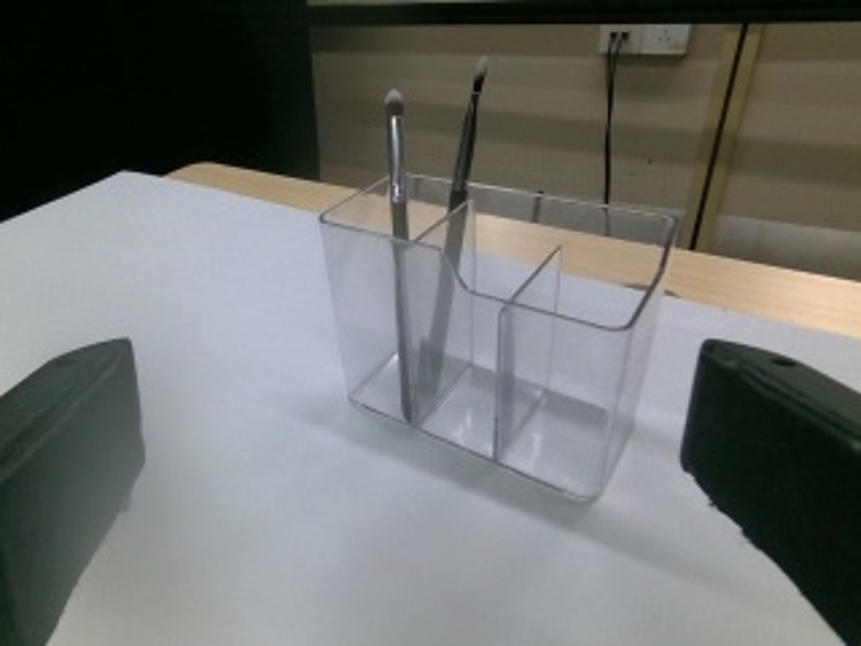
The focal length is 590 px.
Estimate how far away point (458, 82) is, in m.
1.49
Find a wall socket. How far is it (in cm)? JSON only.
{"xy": [652, 39], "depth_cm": 120.4}
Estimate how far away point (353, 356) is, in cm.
27.6
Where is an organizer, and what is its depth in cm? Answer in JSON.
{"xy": [496, 308], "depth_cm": 20.9}
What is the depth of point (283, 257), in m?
0.44
